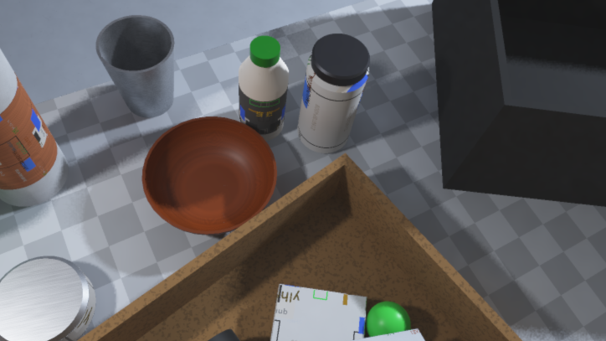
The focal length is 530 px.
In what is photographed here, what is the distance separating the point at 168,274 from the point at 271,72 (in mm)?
228

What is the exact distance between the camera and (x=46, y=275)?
494 millimetres

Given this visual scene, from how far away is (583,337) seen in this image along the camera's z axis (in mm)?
549

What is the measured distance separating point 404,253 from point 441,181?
12.7cm

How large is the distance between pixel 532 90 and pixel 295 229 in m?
0.379

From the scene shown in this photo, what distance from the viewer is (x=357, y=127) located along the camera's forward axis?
25.41 inches

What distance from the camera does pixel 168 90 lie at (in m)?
0.596

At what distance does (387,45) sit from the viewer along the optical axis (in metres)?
0.713

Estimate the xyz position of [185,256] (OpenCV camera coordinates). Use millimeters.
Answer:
(-121, 89, 550)

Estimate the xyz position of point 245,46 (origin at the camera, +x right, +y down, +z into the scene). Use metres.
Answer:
(-0.074, -0.161, 0.689)

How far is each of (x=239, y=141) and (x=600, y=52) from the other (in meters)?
0.534

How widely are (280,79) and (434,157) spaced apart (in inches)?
8.63

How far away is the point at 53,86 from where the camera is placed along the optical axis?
155.0cm

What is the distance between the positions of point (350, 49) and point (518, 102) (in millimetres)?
164

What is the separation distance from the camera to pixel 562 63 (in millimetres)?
726

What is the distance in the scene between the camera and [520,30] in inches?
29.42

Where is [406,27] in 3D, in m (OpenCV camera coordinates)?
(0.144, -0.200, 0.733)

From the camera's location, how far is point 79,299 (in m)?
0.487
